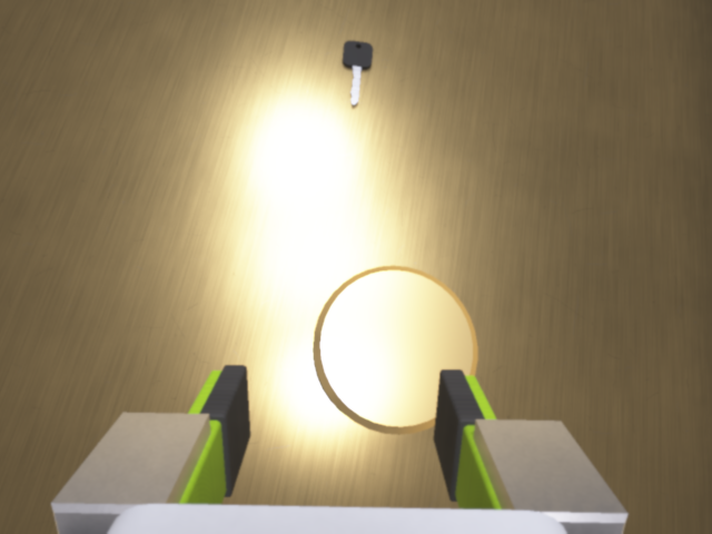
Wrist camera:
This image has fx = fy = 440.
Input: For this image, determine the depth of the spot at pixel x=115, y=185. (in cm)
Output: I'd estimate 26.2 centimeters.
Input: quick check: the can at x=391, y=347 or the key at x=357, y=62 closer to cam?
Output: It looks like the can is nearer.
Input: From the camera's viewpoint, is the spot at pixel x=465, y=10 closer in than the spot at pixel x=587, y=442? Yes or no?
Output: no
